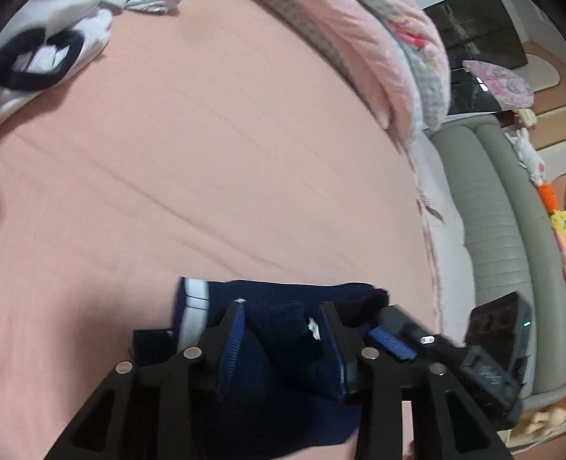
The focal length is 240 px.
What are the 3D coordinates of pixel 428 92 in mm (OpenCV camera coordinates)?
(430, -419, 516)

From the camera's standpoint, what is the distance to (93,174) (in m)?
0.13

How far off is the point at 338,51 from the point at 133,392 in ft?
2.20

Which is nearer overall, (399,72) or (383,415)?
(383,415)

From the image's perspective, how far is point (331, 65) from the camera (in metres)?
0.51

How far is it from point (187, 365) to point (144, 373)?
1.8 cm

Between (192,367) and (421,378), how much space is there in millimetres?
81

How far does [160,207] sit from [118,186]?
39mm

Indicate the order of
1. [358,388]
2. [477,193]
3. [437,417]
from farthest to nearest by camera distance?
[477,193]
[358,388]
[437,417]

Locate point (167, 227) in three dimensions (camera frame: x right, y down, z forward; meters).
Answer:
(-0.087, -0.003, 0.164)

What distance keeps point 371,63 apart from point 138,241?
620 mm

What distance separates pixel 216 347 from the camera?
0.08 meters

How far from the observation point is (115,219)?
0.14 meters

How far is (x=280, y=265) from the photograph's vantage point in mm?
221

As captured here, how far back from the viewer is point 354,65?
473 mm

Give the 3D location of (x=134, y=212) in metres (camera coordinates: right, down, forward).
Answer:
(-0.110, -0.015, 0.150)

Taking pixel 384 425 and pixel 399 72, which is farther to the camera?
pixel 399 72

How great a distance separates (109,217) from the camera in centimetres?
13.6

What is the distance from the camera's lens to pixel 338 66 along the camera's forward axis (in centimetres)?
49.9

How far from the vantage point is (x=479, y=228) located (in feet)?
2.58

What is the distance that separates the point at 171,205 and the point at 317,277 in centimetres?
16.4

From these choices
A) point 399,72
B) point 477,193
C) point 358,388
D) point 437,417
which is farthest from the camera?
point 477,193

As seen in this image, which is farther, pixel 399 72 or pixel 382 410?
pixel 399 72
